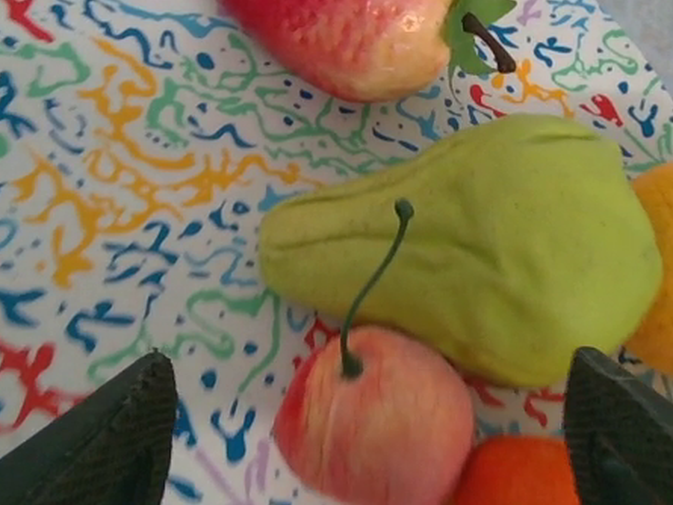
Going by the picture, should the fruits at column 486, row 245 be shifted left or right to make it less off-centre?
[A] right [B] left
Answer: B
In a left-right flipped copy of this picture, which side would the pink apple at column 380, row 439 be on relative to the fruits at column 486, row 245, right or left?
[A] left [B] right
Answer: B
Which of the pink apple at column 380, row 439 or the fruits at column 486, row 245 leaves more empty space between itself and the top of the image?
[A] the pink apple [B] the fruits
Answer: A
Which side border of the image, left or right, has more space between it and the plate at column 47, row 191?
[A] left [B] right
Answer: B
